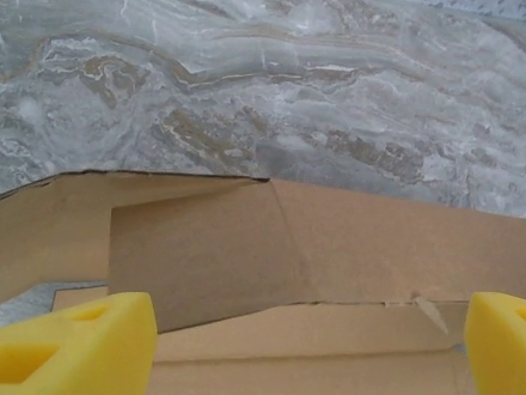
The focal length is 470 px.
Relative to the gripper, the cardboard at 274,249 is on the left.
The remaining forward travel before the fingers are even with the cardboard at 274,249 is 0.04 metres.
